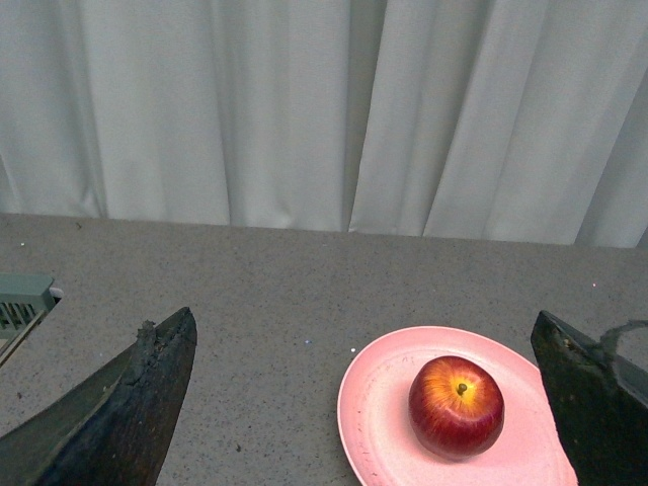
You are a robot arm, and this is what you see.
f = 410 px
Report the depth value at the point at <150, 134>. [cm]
~59.8 cm.

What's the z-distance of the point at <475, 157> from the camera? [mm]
~604 mm.

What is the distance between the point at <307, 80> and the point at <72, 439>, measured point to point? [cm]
~56.0 cm.

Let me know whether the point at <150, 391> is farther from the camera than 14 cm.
Nope.

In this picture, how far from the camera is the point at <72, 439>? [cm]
~6.0 cm.

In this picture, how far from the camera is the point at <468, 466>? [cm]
~35.3 cm.

